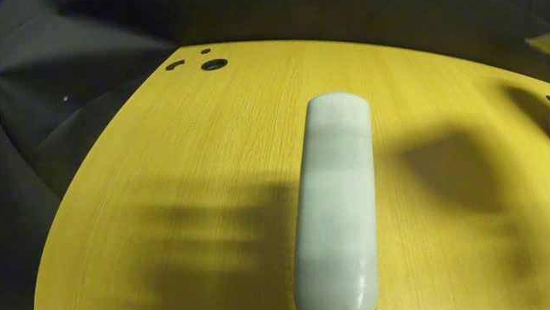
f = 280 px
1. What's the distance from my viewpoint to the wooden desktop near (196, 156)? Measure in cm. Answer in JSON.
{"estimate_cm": 31.7}
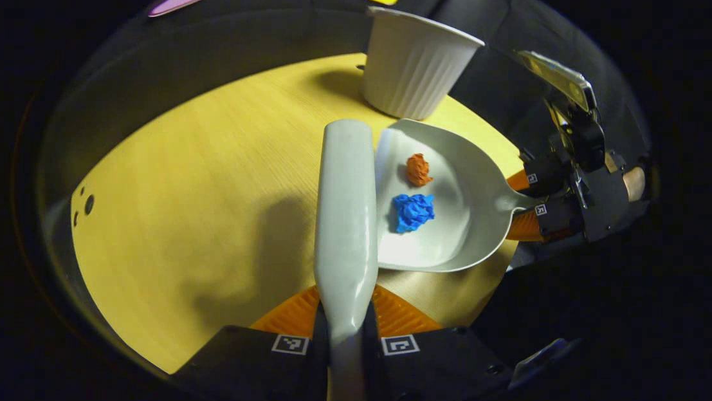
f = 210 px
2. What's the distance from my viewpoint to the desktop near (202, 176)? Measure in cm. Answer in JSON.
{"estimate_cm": 22.8}
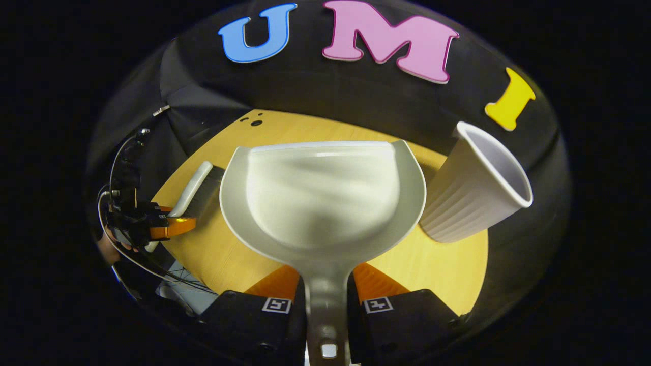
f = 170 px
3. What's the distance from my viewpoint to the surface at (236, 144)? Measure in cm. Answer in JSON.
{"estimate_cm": 42.5}
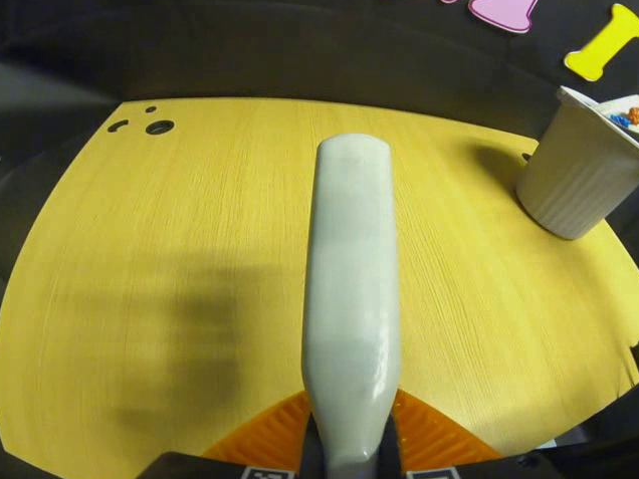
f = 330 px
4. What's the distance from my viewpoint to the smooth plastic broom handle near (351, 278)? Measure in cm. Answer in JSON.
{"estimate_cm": 11.4}
